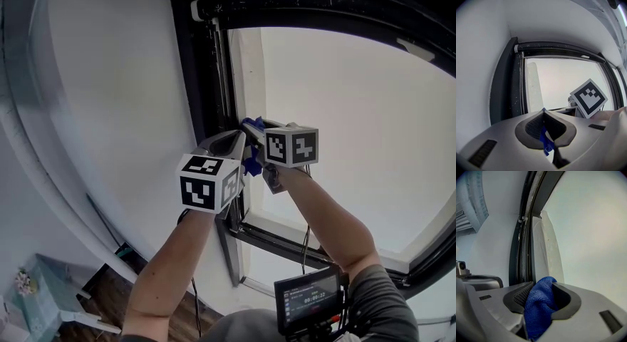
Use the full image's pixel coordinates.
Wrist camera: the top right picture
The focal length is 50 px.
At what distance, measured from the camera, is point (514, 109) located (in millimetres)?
116

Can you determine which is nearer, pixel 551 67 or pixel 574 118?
pixel 574 118

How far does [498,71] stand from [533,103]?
17.5 cm

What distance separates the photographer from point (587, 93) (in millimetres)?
78

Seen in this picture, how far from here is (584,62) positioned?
35.1cm

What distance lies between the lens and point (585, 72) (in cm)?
30.9

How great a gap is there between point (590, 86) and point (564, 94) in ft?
0.539

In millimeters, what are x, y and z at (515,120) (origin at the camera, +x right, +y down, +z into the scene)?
(-39, 52, 63)

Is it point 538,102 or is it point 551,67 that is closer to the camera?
point 538,102

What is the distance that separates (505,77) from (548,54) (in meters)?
0.203

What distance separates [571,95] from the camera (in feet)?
0.304

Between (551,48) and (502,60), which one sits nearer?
(502,60)

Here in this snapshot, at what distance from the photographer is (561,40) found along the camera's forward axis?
0.906ft

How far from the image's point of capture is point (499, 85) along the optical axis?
0.364ft

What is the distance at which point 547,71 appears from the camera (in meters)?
0.278

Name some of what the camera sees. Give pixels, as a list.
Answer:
- cloth (544, 140)

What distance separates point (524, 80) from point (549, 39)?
1.064 feet

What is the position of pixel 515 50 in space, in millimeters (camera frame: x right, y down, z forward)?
(-117, -155, 185)
